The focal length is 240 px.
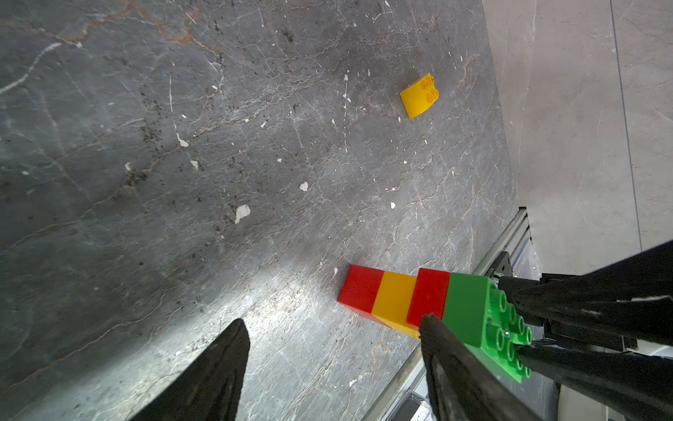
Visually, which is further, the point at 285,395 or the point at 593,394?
the point at 285,395

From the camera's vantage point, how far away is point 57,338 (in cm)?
10.0

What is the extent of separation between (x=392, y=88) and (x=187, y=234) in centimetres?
24.4

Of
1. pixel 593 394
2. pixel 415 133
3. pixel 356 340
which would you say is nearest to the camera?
pixel 593 394

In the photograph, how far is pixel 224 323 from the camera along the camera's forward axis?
5.56 inches

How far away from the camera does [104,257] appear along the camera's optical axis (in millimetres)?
111

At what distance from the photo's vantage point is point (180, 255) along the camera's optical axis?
0.427 ft

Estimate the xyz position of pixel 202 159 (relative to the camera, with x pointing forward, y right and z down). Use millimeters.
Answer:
(140, -80, -23)

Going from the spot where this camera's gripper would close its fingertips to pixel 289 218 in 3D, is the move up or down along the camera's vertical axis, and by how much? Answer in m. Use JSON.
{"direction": "up", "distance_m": 0.038}

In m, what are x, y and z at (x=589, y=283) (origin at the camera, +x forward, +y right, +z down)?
(0.115, 0.124, 0.038)

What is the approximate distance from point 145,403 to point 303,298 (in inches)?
3.75

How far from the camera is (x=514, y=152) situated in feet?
1.861

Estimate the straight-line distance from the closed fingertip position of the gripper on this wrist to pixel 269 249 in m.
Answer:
0.083

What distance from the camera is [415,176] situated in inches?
11.16

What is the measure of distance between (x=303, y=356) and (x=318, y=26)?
253mm

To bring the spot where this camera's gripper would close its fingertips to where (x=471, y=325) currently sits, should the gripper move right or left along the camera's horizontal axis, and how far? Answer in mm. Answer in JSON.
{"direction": "right", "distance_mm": 66}

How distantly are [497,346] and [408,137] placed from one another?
22.1cm

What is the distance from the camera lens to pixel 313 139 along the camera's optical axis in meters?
0.193

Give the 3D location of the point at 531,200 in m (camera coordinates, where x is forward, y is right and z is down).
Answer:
(0.571, 0.477, -0.002)

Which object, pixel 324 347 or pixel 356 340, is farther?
pixel 356 340

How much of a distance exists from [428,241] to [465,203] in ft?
0.409

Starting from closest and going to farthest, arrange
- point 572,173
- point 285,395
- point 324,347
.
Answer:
point 285,395 < point 324,347 < point 572,173

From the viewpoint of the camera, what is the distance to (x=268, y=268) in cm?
16.1

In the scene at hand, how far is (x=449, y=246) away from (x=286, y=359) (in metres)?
0.254

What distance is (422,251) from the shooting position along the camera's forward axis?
0.923ft

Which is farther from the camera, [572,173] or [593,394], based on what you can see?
[572,173]

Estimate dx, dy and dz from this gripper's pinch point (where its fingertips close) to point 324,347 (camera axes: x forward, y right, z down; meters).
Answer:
(0.088, -0.009, 0.056)
